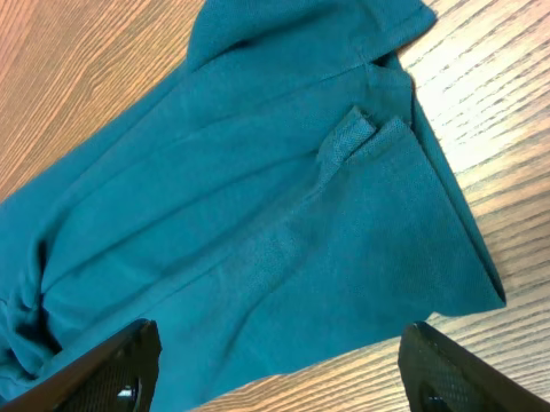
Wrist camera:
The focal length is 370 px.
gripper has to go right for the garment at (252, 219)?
No.
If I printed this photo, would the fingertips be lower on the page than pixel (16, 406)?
No.
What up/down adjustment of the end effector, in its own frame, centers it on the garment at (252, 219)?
Down 4.5 cm.
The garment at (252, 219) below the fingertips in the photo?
No.
